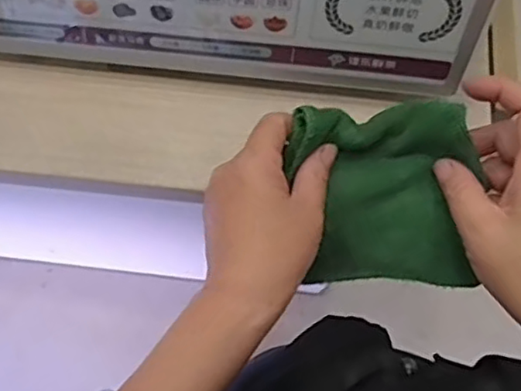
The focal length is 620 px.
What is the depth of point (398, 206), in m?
0.355
